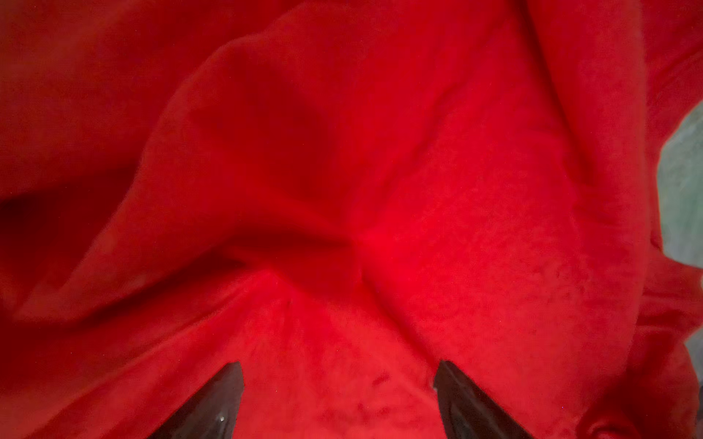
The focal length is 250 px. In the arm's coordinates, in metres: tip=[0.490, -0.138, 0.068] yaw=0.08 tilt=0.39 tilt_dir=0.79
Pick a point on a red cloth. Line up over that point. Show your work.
Red cloth: at (338, 194)
Where the gripper would land: (313, 307)
Gap right in the picture ≈ 0.016 m
Gap up in the picture ≈ 0.060 m
Picture right, in the arm's axes = (cos(yaw), sin(yaw)) = (cos(0.08), sin(0.08)) = (0.997, 0.080)
Picture up, in the arm's axes = (-sin(yaw), cos(yaw)) = (-0.080, 0.997)
Move = gap right * picture right + gap up * picture up = 0.016 * (0.997, 0.080) + 0.060 * (-0.080, 0.997) = (0.011, 0.061) m
Goal = tip + move = (0.490, -0.138) + (0.011, 0.061) = (0.501, -0.077) m
Distance to move = sqrt(0.011^2 + 0.061^2) = 0.062 m
Lined up to begin with (within 0.02 m)? 0.062 >= 0.02, so no
